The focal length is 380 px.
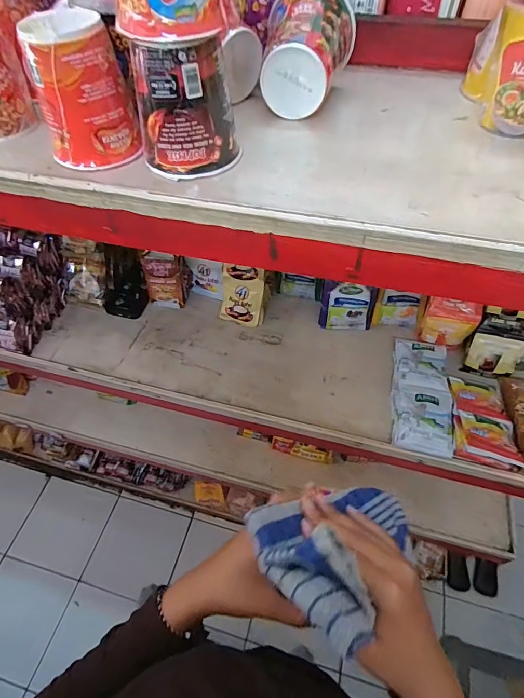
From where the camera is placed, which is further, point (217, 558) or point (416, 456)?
point (416, 456)

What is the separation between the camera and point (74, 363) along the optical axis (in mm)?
749

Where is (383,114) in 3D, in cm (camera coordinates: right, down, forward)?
(14.8, -28.5, 48.4)

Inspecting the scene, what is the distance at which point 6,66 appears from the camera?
41.8 cm

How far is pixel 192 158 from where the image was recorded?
0.388 metres

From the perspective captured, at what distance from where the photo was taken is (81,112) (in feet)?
1.250

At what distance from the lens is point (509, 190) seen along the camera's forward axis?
0.372 m

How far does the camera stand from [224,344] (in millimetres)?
775

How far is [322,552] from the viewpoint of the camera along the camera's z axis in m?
0.261

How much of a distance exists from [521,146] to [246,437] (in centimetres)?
83.8

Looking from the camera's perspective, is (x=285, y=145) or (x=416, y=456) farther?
(x=416, y=456)

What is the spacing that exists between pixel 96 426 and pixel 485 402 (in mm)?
992

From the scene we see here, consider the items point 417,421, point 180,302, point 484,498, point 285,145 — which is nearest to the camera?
point 285,145

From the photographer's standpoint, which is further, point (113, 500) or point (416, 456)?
point (113, 500)

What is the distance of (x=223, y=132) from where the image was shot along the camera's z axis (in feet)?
1.277

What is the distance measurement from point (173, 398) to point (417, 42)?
25.52 inches

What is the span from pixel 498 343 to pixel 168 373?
586 millimetres

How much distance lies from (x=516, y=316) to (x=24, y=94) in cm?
75.2

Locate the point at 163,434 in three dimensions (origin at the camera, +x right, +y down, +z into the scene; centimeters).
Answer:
(-28.3, 24.6, 109.0)

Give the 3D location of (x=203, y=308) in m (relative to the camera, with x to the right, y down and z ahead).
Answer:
(-0.125, -0.086, 0.826)

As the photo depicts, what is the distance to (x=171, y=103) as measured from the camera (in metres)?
0.351

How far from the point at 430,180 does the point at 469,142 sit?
0.098 meters

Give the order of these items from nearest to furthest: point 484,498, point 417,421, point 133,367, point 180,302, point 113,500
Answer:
1. point 417,421
2. point 133,367
3. point 180,302
4. point 484,498
5. point 113,500
